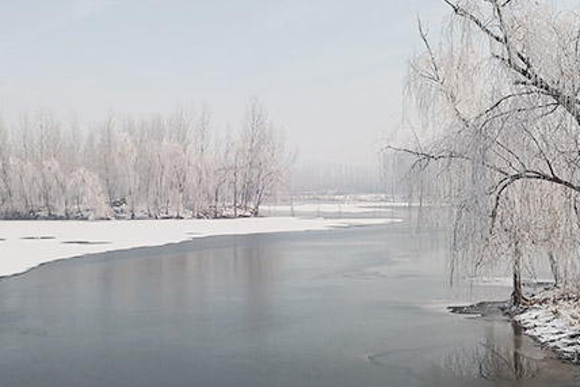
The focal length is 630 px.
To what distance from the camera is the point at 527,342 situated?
12121mm

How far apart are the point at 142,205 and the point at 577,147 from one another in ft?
160

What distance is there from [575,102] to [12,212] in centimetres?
5059

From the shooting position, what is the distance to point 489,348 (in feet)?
38.2

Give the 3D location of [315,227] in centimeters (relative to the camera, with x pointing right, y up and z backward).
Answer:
(161, -224, -4241)

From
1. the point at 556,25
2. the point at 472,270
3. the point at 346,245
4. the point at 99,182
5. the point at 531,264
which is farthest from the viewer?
the point at 99,182

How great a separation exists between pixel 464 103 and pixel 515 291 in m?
6.53

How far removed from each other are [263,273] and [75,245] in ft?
41.3

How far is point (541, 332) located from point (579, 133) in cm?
493

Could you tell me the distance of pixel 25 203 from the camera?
51105 mm

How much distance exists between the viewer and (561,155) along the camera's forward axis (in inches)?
371

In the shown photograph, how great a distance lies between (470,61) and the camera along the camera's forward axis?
404 inches

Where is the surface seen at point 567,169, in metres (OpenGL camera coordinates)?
(4.16, 0.38, -9.68)

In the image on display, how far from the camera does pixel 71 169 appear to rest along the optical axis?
183ft

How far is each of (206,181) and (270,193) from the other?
7.28 meters

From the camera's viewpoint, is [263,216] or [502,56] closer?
[502,56]

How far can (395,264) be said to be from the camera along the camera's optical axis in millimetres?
22895

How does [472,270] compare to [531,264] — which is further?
[531,264]

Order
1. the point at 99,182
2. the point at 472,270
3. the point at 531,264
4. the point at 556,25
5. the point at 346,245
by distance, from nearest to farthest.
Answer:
the point at 556,25, the point at 472,270, the point at 531,264, the point at 346,245, the point at 99,182

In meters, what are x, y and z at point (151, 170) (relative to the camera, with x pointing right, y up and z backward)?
(-12.01, 2.01, -53.34)

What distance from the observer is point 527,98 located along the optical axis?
8.87m

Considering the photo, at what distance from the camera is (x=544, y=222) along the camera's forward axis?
36.6 feet

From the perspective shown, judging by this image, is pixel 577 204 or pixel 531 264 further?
pixel 531 264
